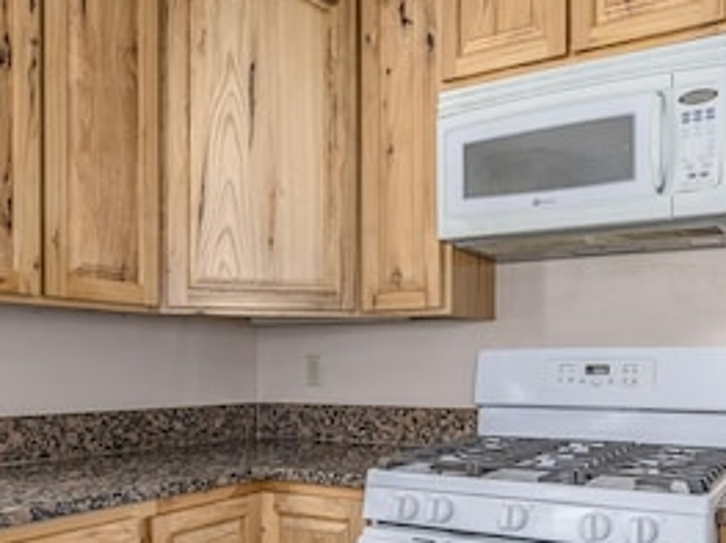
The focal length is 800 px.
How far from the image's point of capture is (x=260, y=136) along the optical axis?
2.35 metres

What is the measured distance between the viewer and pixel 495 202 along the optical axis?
2.01 m

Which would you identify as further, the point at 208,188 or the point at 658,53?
the point at 208,188

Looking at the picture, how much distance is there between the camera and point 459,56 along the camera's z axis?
215 cm

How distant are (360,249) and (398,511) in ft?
2.98

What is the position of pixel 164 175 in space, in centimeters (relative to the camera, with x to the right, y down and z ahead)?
(-52, -25, 228)

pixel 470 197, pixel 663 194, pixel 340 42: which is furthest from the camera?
pixel 340 42

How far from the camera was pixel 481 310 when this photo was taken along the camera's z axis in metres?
2.37

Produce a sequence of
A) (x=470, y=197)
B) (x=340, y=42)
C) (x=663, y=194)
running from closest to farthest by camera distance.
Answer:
(x=663, y=194), (x=470, y=197), (x=340, y=42)

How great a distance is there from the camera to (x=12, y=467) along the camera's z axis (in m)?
2.12

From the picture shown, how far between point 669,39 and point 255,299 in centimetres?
126

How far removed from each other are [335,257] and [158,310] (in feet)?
1.67

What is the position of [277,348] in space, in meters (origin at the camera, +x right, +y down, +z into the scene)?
(-0.29, 0.28, 2.87)

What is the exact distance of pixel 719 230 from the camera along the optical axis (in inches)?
73.6

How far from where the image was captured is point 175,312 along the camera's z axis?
2278 millimetres

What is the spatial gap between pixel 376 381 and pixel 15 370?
105 cm

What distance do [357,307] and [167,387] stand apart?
2.31 ft

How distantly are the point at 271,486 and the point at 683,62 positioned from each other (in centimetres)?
143

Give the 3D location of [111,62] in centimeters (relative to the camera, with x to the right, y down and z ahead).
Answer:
(-62, -51, 219)

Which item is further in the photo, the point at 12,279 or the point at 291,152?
the point at 291,152

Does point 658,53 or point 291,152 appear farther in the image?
point 291,152

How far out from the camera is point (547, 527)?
1493 millimetres

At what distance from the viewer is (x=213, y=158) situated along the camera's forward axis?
2306 millimetres
